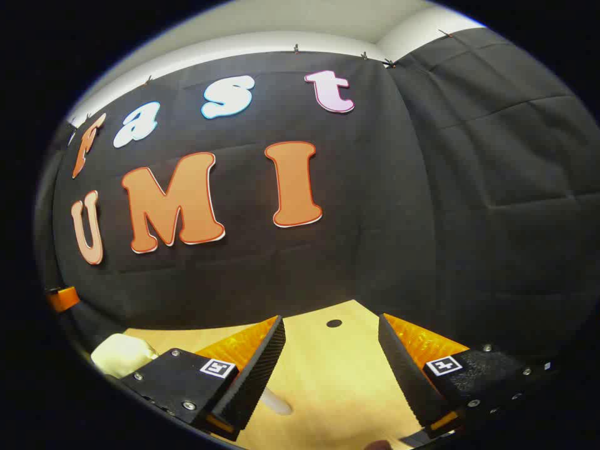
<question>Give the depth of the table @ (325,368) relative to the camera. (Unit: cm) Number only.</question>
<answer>36.5</answer>
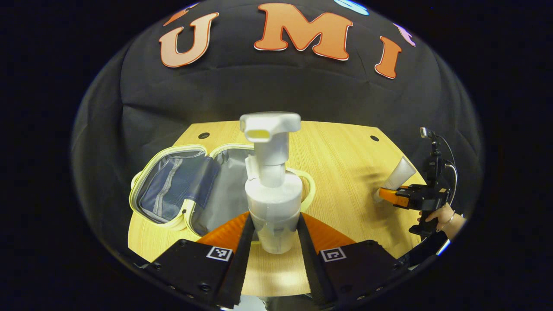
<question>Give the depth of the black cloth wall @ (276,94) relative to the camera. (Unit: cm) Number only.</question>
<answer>52.3</answer>
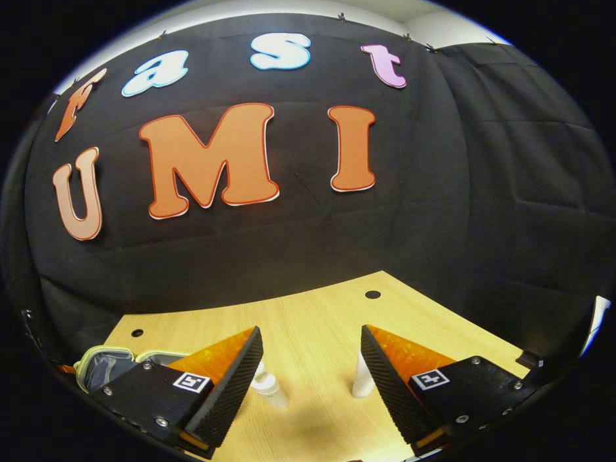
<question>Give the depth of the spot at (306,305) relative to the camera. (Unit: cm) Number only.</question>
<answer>67.7</answer>
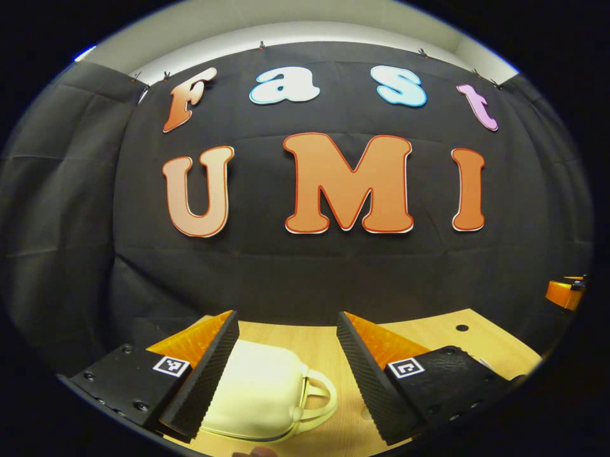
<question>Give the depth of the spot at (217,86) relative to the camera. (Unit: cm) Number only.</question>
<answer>49.7</answer>
